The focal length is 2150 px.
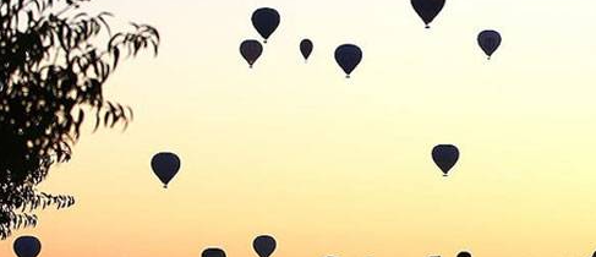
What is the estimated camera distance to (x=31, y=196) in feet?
119

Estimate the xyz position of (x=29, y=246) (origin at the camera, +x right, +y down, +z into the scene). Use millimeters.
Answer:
(-7872, 3470, 62834)

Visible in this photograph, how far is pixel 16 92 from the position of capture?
80.4 feet

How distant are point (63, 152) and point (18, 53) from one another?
1474 mm

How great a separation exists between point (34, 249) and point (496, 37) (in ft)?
54.5

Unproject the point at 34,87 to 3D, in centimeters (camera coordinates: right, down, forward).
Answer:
(-302, -47, 2454)

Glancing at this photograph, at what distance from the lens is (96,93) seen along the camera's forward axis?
24.6 metres

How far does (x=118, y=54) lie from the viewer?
24870 millimetres

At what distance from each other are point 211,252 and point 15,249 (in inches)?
454

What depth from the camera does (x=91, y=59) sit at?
24750mm

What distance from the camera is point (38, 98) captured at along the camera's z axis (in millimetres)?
24527

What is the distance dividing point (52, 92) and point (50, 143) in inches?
24.1

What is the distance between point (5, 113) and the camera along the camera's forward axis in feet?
80.1

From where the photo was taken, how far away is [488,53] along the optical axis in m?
68.3

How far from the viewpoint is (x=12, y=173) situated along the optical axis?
2575 cm

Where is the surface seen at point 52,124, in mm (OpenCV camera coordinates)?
(-2827, -49, 24594)

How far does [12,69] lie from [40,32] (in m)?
0.61
